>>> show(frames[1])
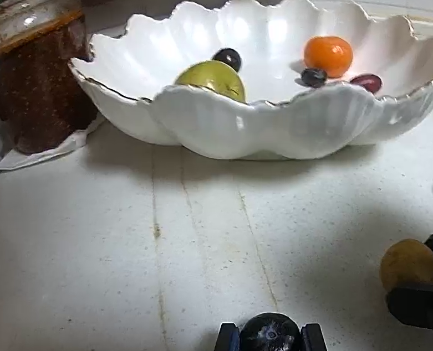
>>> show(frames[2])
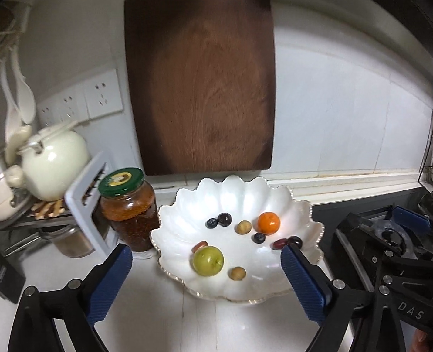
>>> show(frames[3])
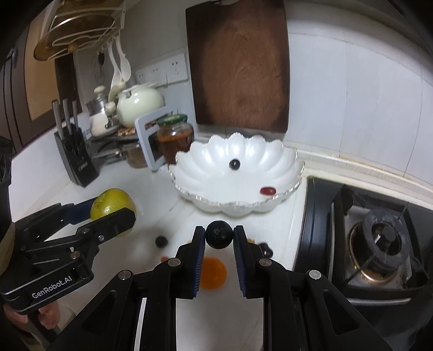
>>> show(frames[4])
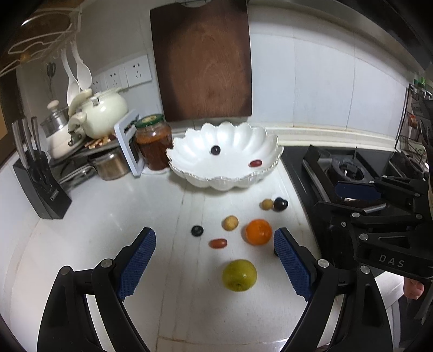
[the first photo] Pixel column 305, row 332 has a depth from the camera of 0.105 meters.
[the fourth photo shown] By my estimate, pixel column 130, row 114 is 0.392 meters from the camera.
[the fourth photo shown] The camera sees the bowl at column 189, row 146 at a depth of 0.470 meters.
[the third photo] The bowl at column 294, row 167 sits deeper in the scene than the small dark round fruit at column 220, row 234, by 0.216 meters.
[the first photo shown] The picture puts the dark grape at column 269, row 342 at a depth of 0.105 meters.
